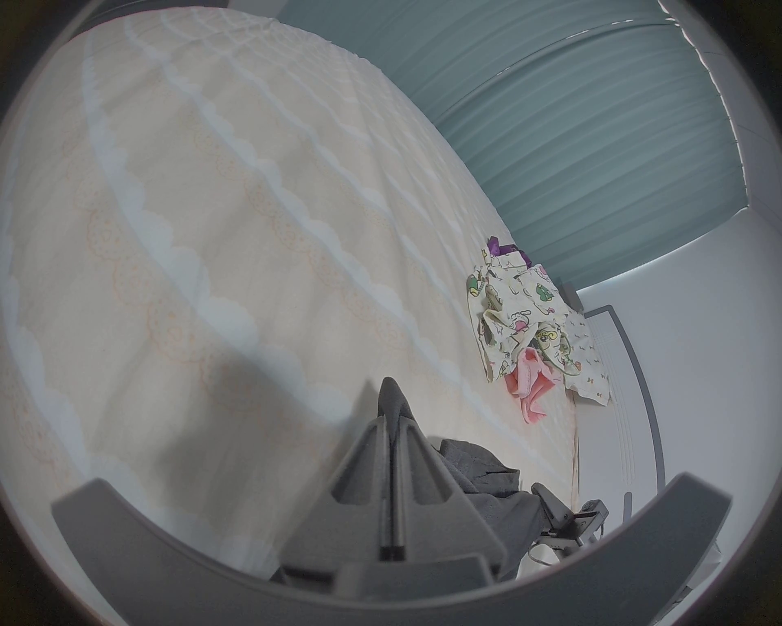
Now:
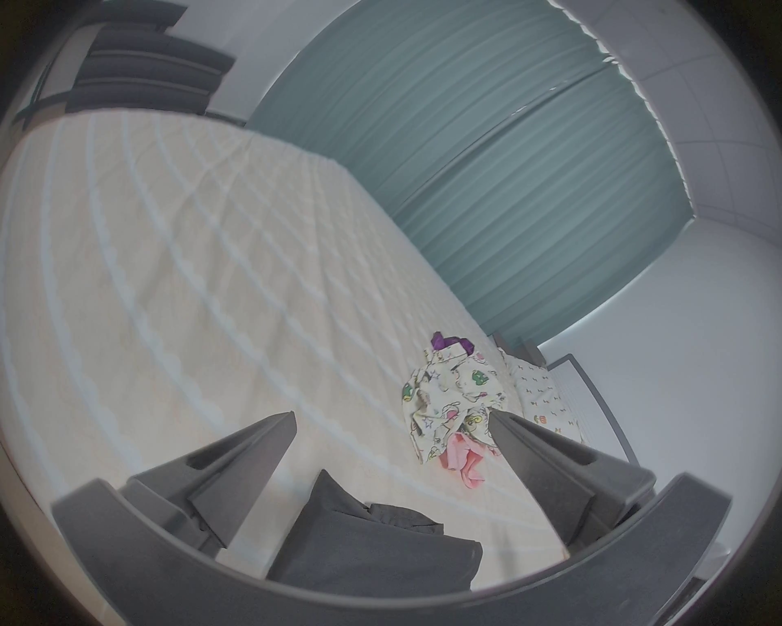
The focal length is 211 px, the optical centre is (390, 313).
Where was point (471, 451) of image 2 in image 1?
[541, 375]
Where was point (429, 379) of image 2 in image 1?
[494, 278]
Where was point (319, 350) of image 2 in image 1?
[365, 193]
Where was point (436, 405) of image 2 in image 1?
[507, 309]
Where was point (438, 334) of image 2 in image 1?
[494, 239]
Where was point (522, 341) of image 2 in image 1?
[561, 282]
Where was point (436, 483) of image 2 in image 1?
[502, 411]
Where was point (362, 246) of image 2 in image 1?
[408, 127]
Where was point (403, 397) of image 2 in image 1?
[469, 290]
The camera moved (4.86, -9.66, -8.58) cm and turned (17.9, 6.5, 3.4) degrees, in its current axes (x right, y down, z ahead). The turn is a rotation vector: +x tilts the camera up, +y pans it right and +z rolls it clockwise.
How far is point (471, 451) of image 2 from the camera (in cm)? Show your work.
Same point in image 1: (541, 375)
Lens distortion: too large to triangulate
Depth by eye ≈ 33.1 cm
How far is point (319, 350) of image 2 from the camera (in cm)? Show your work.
Same point in image 1: (365, 193)
Lens distortion: too large to triangulate
Depth by eye ≈ 27.7 cm
